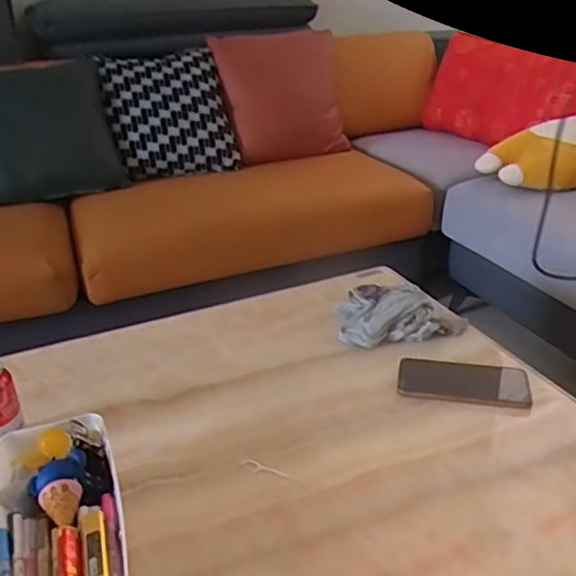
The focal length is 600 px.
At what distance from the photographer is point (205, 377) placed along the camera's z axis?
0.850m

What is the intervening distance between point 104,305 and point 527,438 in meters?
1.029

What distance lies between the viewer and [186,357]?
868 millimetres

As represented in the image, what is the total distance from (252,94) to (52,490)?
5.180 ft

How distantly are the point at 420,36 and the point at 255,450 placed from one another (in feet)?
6.601

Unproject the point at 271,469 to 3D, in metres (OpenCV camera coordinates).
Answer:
(-0.018, 0.199, 0.663)

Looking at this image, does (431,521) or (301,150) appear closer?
(431,521)

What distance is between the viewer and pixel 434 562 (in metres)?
0.550

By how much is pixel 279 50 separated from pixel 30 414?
59.21 inches

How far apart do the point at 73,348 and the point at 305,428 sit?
368 mm

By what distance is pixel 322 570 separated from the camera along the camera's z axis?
0.550 metres

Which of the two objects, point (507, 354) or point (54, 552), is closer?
point (54, 552)

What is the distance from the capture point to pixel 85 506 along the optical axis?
55.0cm

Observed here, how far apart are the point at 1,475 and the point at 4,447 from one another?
34mm

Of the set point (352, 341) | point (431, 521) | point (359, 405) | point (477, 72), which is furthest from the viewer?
point (477, 72)

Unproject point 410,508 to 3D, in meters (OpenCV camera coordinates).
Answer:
(0.123, 0.221, 0.604)

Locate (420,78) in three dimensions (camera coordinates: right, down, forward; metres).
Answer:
(0.517, -0.814, 2.346)

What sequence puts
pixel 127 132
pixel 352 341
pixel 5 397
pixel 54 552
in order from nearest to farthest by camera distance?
pixel 54 552 → pixel 5 397 → pixel 352 341 → pixel 127 132

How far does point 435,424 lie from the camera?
71.8cm

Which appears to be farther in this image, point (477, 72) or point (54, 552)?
point (477, 72)

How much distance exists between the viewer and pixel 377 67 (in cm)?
225.7

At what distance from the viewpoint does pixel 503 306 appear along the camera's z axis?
1.687 m

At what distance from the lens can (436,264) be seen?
68.77 inches
